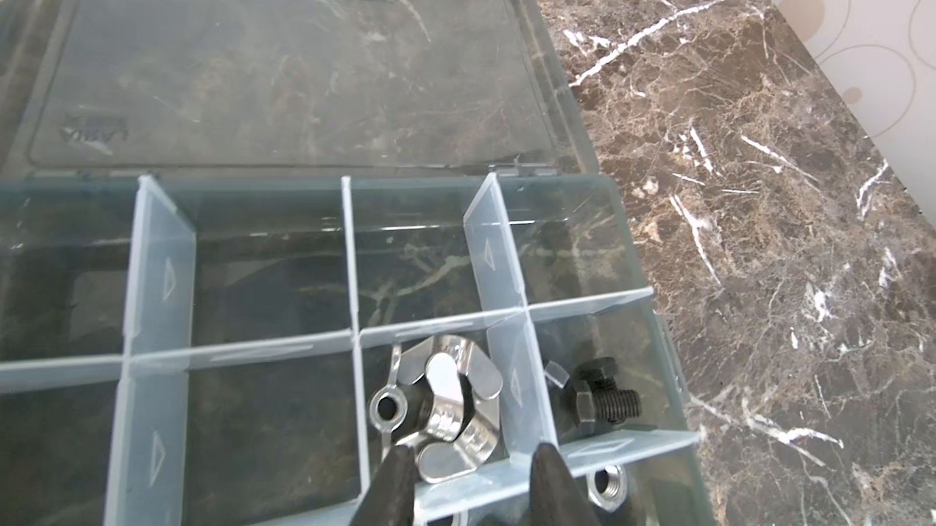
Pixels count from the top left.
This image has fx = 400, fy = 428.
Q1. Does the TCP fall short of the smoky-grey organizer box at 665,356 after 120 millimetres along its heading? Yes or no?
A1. no

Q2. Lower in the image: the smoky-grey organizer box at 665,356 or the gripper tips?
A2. the gripper tips

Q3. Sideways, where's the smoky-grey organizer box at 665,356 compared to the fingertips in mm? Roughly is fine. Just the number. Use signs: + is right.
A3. +99

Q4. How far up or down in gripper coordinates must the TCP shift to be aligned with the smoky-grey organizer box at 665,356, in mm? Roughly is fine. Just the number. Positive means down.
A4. +49

